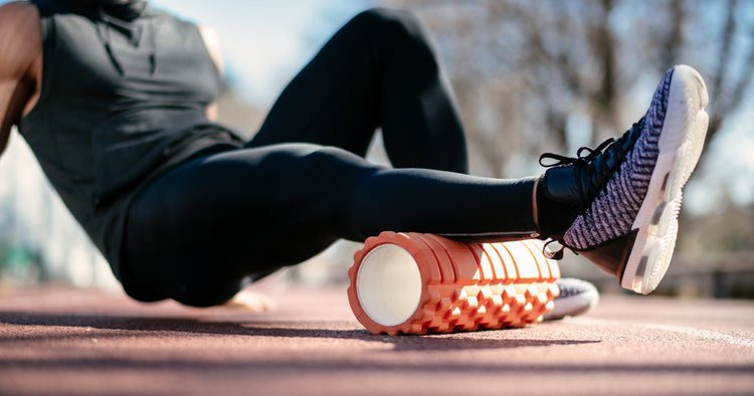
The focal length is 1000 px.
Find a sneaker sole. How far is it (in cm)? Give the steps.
Position in the image: (669, 182)
Opposite edges: (640, 292), (697, 71)
Size in pixels = sqrt((697 - 640)^2 + (292 - 71)^2) = 228 px
Real size ≈ 28.5 cm
Distance = focal length * real size / size in pixels = 1000 * 28.5 / 228 = 125.0 cm
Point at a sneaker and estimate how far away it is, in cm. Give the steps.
Position in the image: (634, 184)
Opposite edges: (596, 264), (691, 67)
Size in pixels = sqrt((691 - 596)^2 + (264 - 67)^2) = 219 px
Real size ≈ 27.5 cm
Distance = focal length * real size / size in pixels = 1000 * 27.5 / 219 = 125.6 cm
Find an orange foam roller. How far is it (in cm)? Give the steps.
Position in the image: (448, 283)
Opposite edges: (350, 283), (553, 283)
Size in pixels = 553 - 350 = 203 px
Real size ≈ 28.8 cm
Distance = focal length * real size / size in pixels = 1000 * 28.8 / 203 = 141.9 cm
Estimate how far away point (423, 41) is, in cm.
164.1
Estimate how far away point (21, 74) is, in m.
1.64
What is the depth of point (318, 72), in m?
1.71
